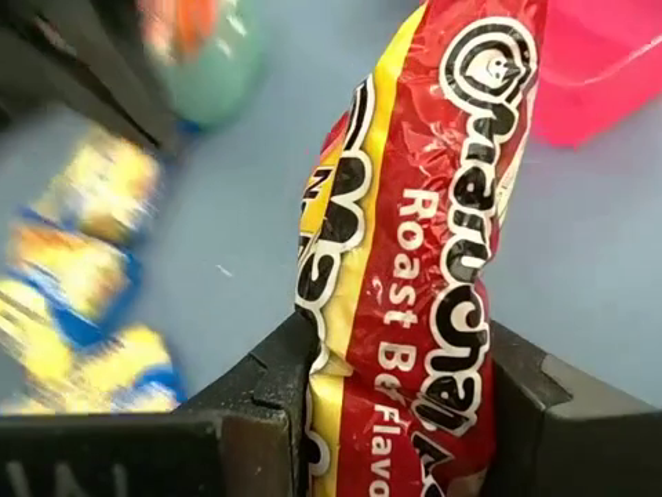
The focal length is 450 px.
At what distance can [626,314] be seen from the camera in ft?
0.794

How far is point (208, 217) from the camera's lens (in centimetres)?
37.8

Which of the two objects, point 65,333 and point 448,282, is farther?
point 65,333

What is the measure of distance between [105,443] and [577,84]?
289 mm

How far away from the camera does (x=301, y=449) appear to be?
0.075 metres

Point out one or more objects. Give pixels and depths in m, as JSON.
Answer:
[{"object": "red crinkly plastic Maruchan packet", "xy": [422, 236], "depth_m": 0.071}]

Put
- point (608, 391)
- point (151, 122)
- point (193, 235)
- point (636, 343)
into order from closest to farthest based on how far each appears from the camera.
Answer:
point (608, 391)
point (151, 122)
point (636, 343)
point (193, 235)

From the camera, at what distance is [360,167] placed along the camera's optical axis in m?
0.077

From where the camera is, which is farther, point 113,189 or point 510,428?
point 113,189

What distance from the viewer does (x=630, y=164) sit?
0.284m

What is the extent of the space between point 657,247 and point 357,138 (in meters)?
0.256

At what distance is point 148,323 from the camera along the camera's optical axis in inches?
13.50

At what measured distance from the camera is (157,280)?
1.185 feet

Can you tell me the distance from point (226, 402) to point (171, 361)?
275 mm

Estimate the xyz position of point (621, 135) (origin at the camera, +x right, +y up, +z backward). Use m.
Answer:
(0.197, 0.076, -0.296)

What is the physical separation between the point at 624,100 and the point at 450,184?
0.911 ft

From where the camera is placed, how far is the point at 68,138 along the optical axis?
503 millimetres

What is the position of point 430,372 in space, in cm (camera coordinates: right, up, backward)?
(1.5, -1.9, -6.9)
